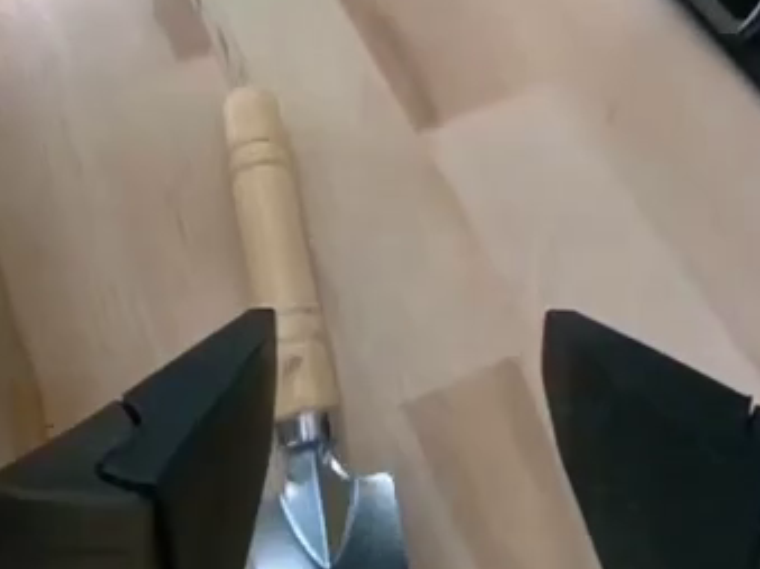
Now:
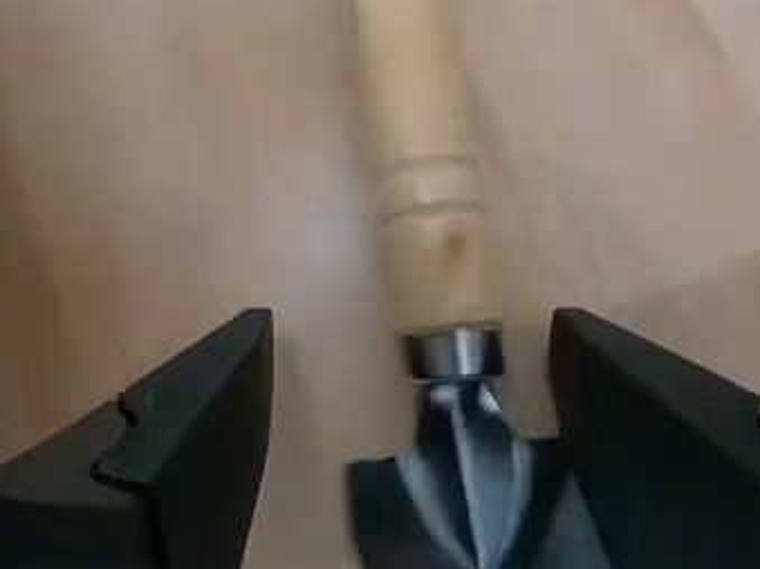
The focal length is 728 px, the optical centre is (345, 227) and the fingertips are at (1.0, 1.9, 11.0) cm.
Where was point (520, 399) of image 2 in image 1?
[353, 458]
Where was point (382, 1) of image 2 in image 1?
[259, 214]
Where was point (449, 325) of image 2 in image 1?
[295, 412]
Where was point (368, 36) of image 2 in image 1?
[247, 236]
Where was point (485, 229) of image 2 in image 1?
[322, 351]
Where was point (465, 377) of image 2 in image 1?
[311, 442]
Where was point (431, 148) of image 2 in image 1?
[285, 304]
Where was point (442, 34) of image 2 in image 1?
[296, 232]
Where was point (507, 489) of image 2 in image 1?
[346, 512]
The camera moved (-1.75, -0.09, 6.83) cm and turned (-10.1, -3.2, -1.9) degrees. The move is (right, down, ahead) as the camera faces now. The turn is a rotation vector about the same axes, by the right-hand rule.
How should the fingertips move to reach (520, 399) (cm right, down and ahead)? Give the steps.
In image 1: (353, 458)
Lens distortion: small
Corrected for the turn = (353, 458) rotated by (10.1, 3.2, 1.9) degrees = (387, 324)
Disparity in x = 387 − 520 = -133 px
Pixels from centre = 387 − 345 = 42 px
Depth = (focal length × move right − pixels from centre × move ahead) / disparity = (728 × (-1.75) − 42 × 6.83) / (-133) = (-1274 − 286.86) / (-133) = -1560.86 / (-133) = 11.7 cm
Right of the camera = (x − centre x) × depth / focal length = (520 − 345) × 11.7 / 728 = 2.8 cm
Down from the camera = (y − centre y) × depth / focal length = (399 − 227) × 11.7 / 728 = 2.8 cm
Offset = (right, down, depth) − fingertips = (2.8, 2.8, 11.7) − (1.0, 1.9, 11.0) = (1.8, 0.9, 0.7) cm
Between the fingers? maybe
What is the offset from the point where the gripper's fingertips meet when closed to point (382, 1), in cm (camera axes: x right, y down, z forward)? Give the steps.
In image 1: (259, 214)
Lens distortion: small
Corrected for the turn = (259, 214) rotated by (10.1, 3.2, 1.9) degrees = (301, 82)
Disparity in x = 301 − 382 = -81 px
Pixels from centre = 301 − 345 = -44 px
Depth = (focal length × move right − pixels from centre × move ahead) / disparity = (728 × (-1.75) − (-44) × 6.83) / (-81) = (-1274 − (-300.52)) / (-81) = -973.48 / (-81) = 12.0 cm
Right of the camera = (x − centre x) × depth / focal length = (382 − 345) × 12.0 / 728 = 0.6 cm
Down from the camera = (y − centre y) × depth / focal length = (1 − 227) × 12.0 / 728 = -3.7 cm
Offset = (right, down, depth) − fingertips = (0.6, -3.7, 12.0) − (1.0, 1.9, 11.0) = (-0.4, -5.6, 1.0) cm
Between the fingers? no
